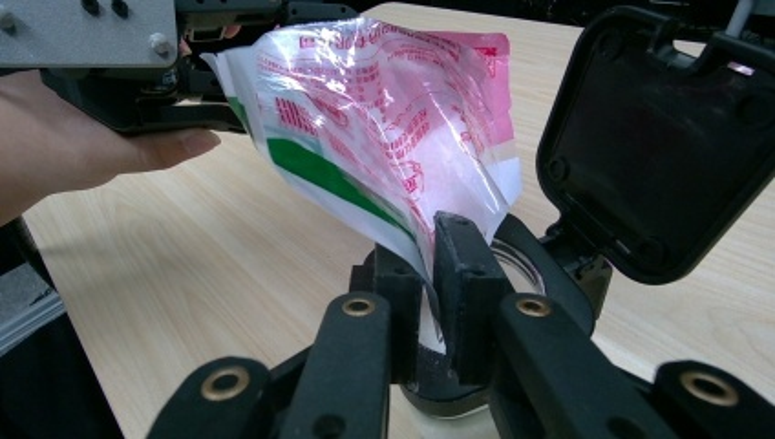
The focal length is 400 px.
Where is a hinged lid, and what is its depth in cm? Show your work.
Pixel: (657, 149)
Edges: (550, 118), (765, 184)
Size in the image = √((765 − 550)² + (184 − 118)²) = 225 px
Real size ≈ 7.4 cm
Distance = focal length × real size ÷ size in the image = 400 × 7.4 ÷ 225 = 13.2 cm
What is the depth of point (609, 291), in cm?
23.1
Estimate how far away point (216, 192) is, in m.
0.361
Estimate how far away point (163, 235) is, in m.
0.330
